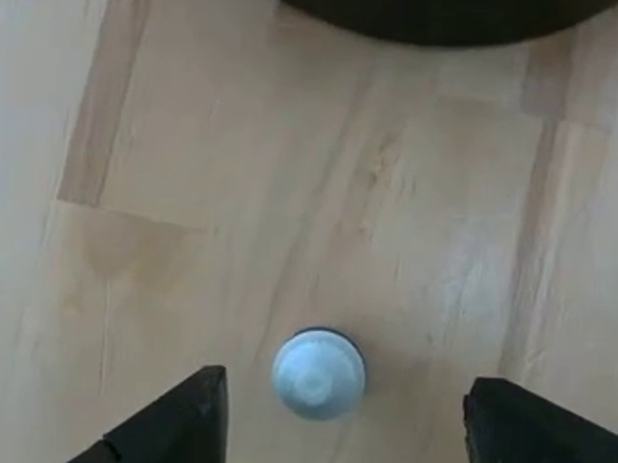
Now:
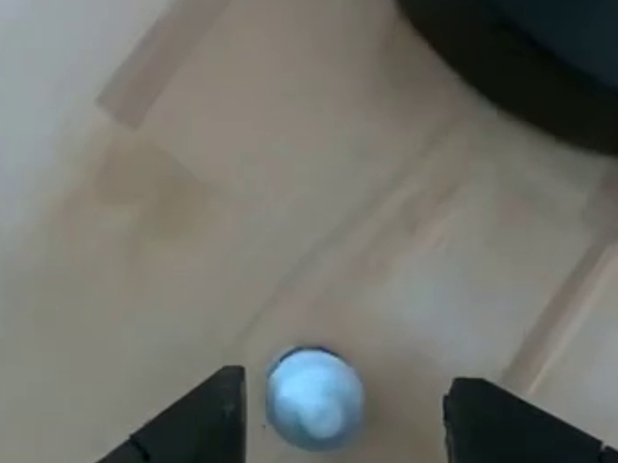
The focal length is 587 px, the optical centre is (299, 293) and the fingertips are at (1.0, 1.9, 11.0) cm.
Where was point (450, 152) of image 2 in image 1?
[378, 101]
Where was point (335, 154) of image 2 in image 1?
[276, 148]
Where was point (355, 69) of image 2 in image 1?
[263, 67]
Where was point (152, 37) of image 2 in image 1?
[82, 120]
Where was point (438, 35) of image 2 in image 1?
[321, 5]
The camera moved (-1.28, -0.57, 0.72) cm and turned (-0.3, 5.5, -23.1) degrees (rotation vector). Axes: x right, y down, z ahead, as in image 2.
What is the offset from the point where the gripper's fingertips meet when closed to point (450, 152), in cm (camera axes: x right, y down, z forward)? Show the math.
In image 1: (378, 101)
Lens distortion: small
With the camera's turn undone = (378, 101) rotated by (0.3, -5.5, 23.1) degrees = (391, 135)
Parallax in x = 391 - 450 = -59 px
Pixels from centre = 391 - 299 = 92 px
Depth = (focal length * move right - pixels from centre * move ahead) / parallax = (587 * (-1.28) - 92 * 0.72) / (-59) = (-751.36 - 66.24) / (-59) = -817.6 / (-59) = 13.9 cm
Right of the camera = (x - centre x) * depth / focal length = (450 - 299) * 13.9 / 587 = 3.6 cm
Down from the camera = (y - centre y) * depth / focal length = (152 - 293) * 13.9 / 587 = -3.3 cm
From the fingertips = (right, down, depth) - fingertips = (3.6, -3.3, 13.9) - (1.0, 1.9, 11.0) = (2.6, -5.2, 2.9) cm
Between the fingers? no
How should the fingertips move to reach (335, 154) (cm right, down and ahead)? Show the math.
In image 1: (276, 148)
Lens distortion: small
With the camera's turn undone = (276, 148) rotated by (0.3, -5.5, 23.1) degrees = (281, 136)
Parallax in x = 281 - 335 = -54 px
Pixels from centre = 281 - 299 = -18 px
Depth = (focal length * move right - pixels from centre * move ahead) / parallax = (587 * (-1.28) - (-18) * 0.72) / (-54) = (-751.36 - (-12.96)) / (-54) = -738.4 / (-54) = 13.7 cm
Right of the camera = (x - centre x) * depth / focal length = (335 - 299) * 13.7 / 587 = 0.8 cm
Down from the camera = (y - centre y) * depth / focal length = (154 - 293) * 13.7 / 587 = -3.2 cm
From the fingertips = (right, down, depth) - fingertips = (0.8, -3.2, 13.7) - (1.0, 1.9, 11.0) = (-0.2, -5.1, 2.7) cm
Between the fingers? no
